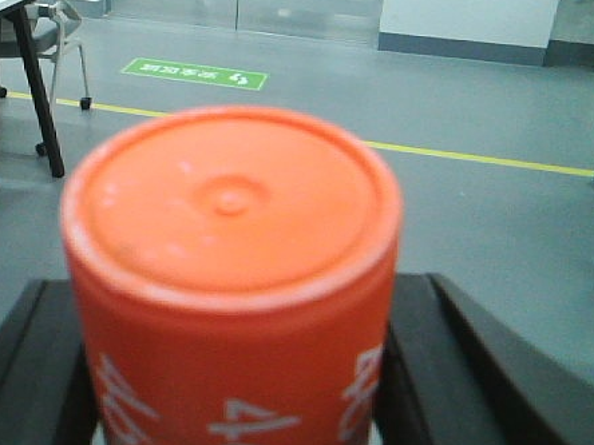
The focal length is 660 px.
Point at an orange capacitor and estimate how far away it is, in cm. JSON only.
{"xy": [234, 297], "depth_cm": 7.0}
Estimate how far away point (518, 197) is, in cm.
240.7
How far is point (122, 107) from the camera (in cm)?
298.1
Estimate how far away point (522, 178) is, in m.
2.542
